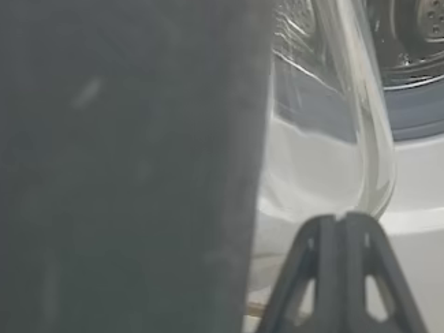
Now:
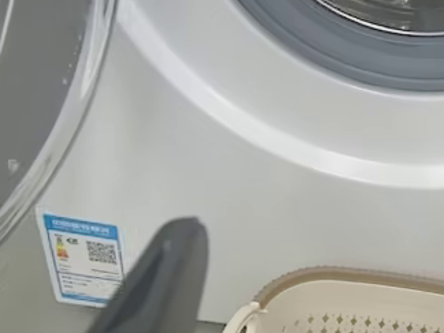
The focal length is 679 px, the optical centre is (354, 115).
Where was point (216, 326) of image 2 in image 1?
out of view
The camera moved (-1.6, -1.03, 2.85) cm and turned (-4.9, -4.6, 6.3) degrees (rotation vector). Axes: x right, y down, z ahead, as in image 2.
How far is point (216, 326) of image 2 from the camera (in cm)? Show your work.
Same point in image 1: out of view, so can't triangulate
Estimated depth ≈ 65.5 cm
